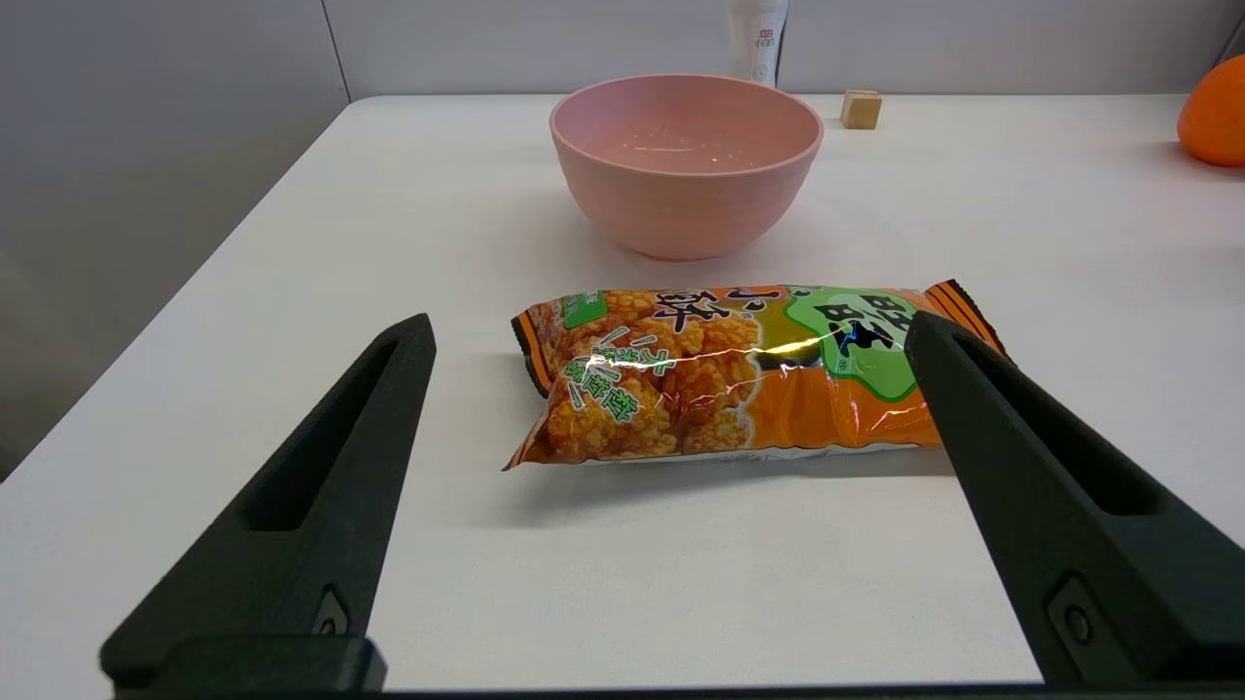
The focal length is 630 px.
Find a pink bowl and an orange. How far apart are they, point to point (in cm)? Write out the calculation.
Pink bowl: pixel (685, 147), depth ≈ 41.4 cm
Orange: pixel (1212, 118), depth ≈ 45.2 cm
Offset across the image ≈ 38.8 cm
Depth offset = 45.2 − 41.4 = 3.8 cm
Straight-line distance = √(offset across the image² + depth offset²) = √(38.8² + 3.8²) = 39.0 cm
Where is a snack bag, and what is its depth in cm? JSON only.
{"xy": [732, 370], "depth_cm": 23.2}
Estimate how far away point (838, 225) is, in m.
0.402
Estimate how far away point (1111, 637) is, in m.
0.069
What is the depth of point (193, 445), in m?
0.263
